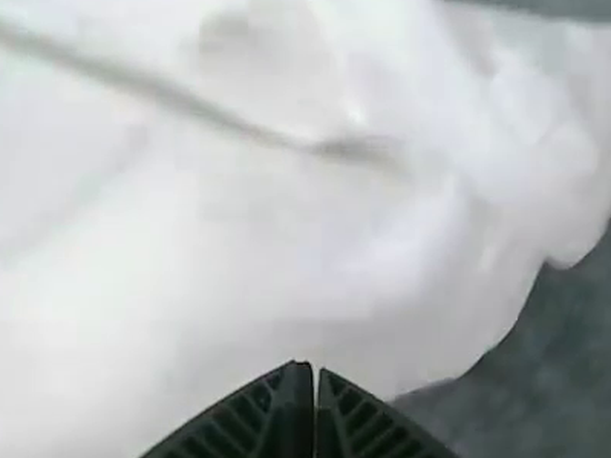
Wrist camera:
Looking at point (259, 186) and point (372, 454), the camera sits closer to point (372, 454).
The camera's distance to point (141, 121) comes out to 15.5 cm.
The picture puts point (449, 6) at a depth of 16.2 cm.
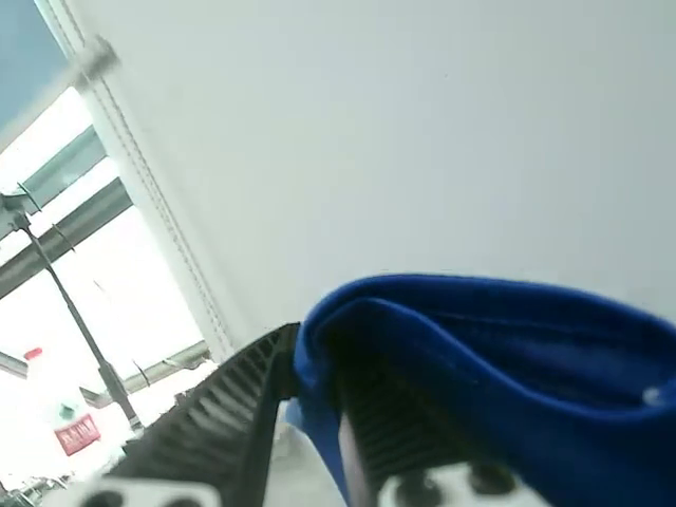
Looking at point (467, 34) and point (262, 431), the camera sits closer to point (262, 431).
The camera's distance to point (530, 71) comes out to 47.6 cm.
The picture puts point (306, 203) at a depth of 59.8 cm.
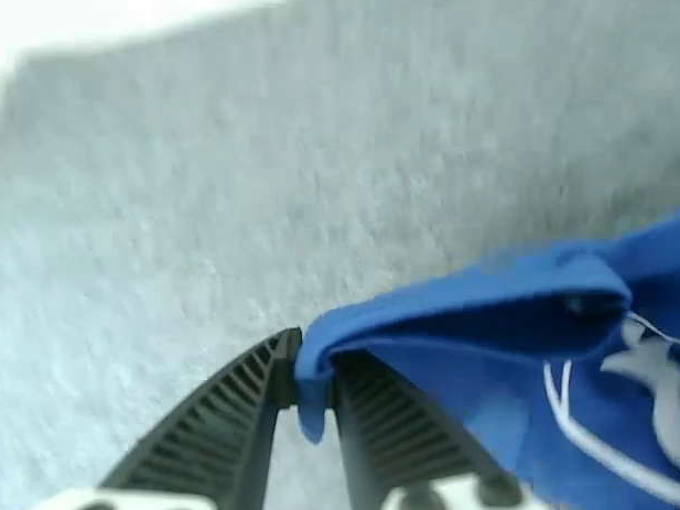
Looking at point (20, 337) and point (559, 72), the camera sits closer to point (559, 72).
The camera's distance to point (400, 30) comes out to 37.1 cm.
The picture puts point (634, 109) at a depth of 30.9 cm.
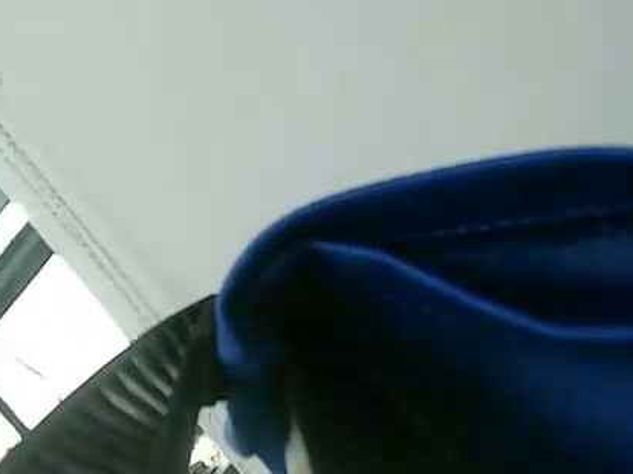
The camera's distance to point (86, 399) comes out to 10.2 cm.
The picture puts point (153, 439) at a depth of 9.5 cm.
